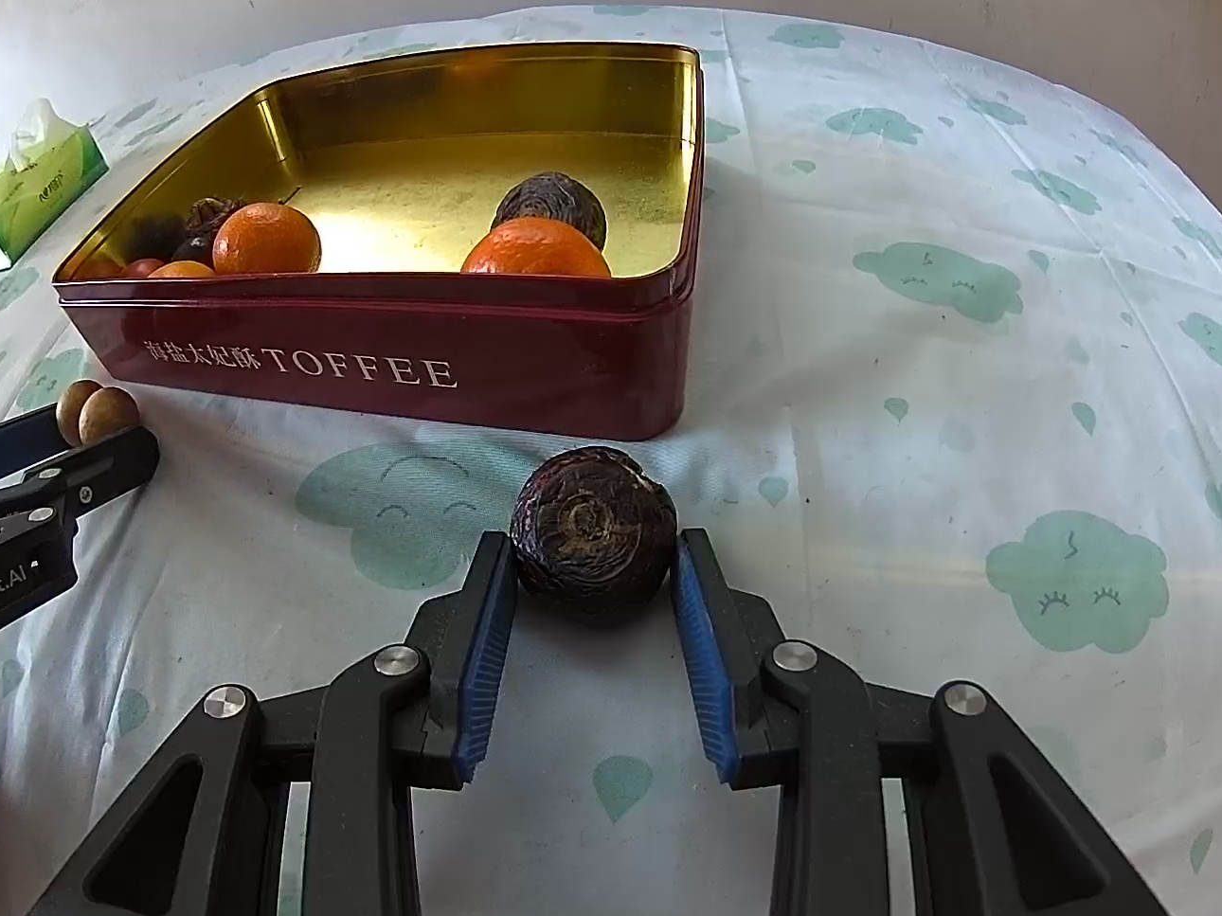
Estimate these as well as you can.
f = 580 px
The orange near (x=266, y=238) is the target; the vertical direction the dark shrivelled fruit near (x=593, y=529) needs to travel in the image is up.
Centring the orange near (x=266, y=238) horizontally in the photo means moving it to the right.
The side of the image the orange near (x=266, y=238) must move toward to reach the dark shrivelled fruit near (x=593, y=529) is the right.
versus the orange near (x=266, y=238), the dark shrivelled fruit near (x=593, y=529) in camera depth: closer
